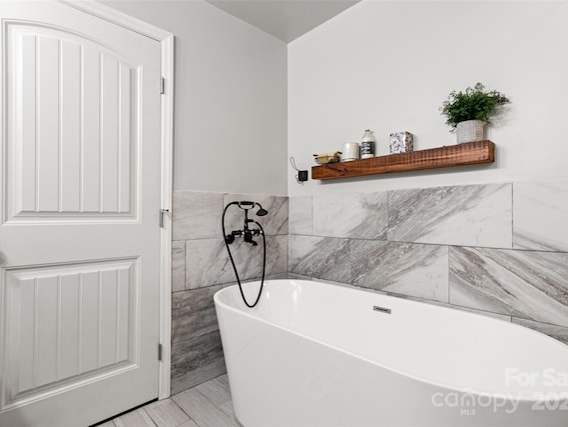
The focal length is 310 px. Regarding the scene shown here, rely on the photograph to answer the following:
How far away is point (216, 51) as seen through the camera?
7.29 feet

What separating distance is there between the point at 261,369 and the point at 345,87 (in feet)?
6.35

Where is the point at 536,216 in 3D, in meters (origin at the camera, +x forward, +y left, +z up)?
(1.46, -1.19, -0.01)

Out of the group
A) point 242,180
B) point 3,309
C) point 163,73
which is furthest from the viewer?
point 242,180

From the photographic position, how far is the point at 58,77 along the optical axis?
1579mm

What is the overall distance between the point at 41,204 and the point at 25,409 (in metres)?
0.98

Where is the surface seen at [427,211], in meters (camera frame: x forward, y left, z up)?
(1.83, -0.85, 0.01)

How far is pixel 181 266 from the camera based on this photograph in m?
2.01

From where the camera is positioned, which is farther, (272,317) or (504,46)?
(272,317)

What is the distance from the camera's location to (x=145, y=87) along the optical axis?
6.13 feet

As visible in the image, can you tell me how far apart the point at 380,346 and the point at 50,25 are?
7.83 ft

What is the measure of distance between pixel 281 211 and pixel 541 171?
5.56ft

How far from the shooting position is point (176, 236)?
78.2 inches

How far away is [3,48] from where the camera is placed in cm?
145

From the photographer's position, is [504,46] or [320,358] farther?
[504,46]

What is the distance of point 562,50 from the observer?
4.65ft

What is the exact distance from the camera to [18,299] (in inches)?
58.7

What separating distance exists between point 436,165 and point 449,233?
39 cm

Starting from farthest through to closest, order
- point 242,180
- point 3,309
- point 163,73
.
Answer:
point 242,180
point 163,73
point 3,309

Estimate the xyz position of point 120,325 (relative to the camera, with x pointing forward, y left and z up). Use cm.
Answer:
(178, 93, -63)

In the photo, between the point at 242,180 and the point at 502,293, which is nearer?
the point at 502,293

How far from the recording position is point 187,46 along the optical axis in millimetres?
2067

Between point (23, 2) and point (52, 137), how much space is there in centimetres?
62
